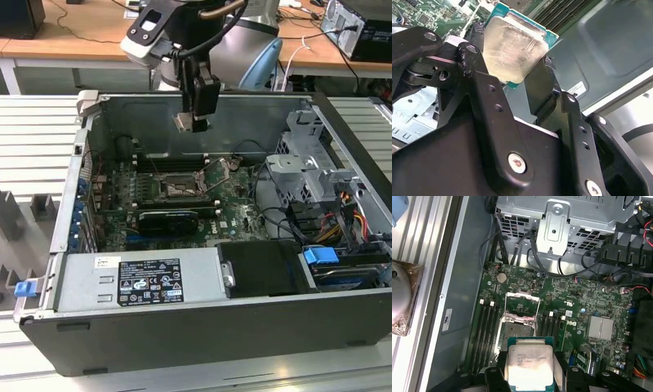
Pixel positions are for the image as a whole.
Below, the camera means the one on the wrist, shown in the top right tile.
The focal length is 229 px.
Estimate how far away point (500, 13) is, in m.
0.135
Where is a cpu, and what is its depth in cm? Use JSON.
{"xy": [513, 46], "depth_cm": 14.4}
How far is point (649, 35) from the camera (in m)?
0.214
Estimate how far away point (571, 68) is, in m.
0.275
